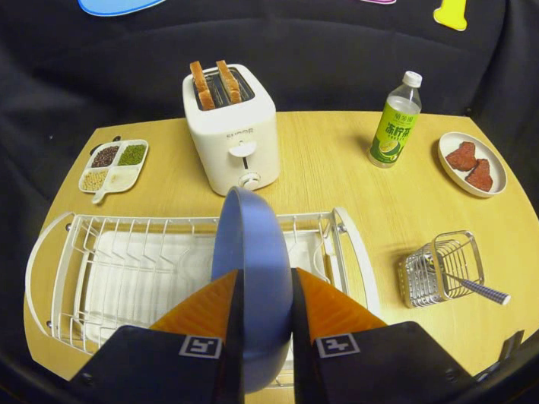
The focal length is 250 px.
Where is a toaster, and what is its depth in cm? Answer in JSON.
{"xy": [232, 134], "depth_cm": 30.8}
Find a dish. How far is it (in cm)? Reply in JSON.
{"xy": [472, 164], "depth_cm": 43.0}
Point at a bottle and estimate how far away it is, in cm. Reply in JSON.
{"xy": [396, 122], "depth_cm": 36.4}
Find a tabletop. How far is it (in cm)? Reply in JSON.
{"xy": [339, 164], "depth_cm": 46.2}
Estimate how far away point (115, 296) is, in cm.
26.6
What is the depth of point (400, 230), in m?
0.356
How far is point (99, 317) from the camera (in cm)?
23.5
